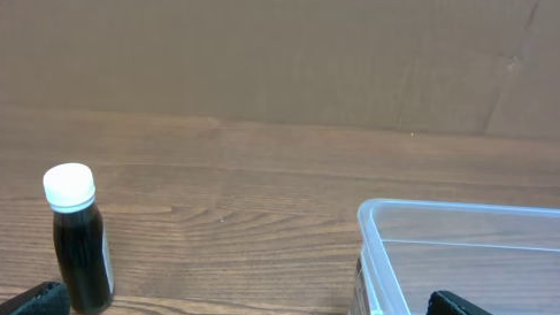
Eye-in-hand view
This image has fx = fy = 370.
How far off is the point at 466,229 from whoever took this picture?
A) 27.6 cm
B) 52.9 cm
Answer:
A
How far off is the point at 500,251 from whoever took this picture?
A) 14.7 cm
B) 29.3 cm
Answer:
B
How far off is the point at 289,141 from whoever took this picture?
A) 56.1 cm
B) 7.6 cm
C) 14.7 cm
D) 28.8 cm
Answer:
A
